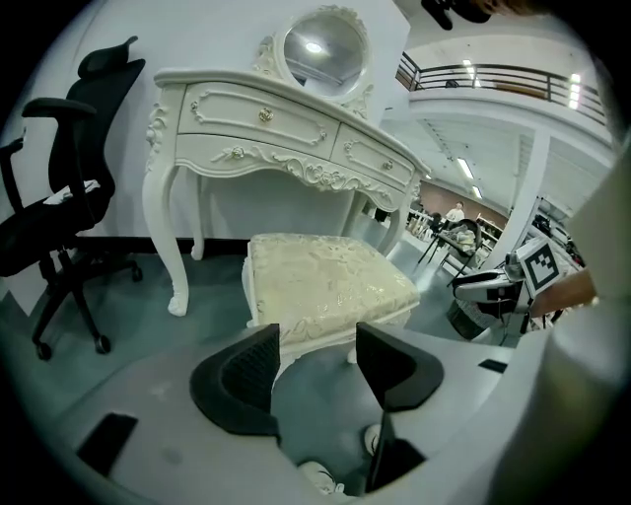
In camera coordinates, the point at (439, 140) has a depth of 265.1cm.
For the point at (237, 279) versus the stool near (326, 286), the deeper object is the point at (237, 279).
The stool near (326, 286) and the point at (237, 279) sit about 64.8cm from each other.
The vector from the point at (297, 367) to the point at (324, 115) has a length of 78.9cm.
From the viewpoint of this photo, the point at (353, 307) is 20.8cm away.
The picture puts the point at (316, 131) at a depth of 32.8cm.
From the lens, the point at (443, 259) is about 193.2cm away.
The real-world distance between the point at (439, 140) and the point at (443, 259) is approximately 332.4cm.
